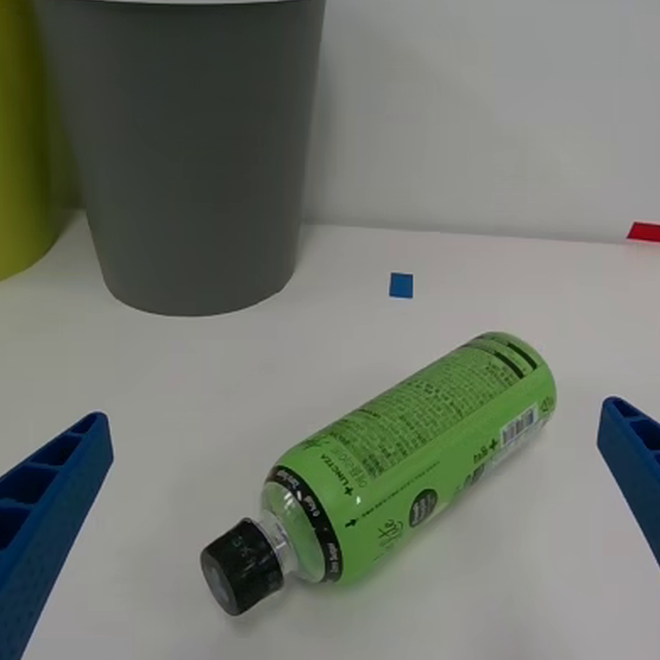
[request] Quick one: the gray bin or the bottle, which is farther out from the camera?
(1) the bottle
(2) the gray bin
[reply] (2)
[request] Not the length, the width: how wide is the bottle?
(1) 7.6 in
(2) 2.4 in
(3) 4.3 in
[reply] (2)
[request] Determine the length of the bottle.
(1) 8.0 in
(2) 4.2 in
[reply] (1)
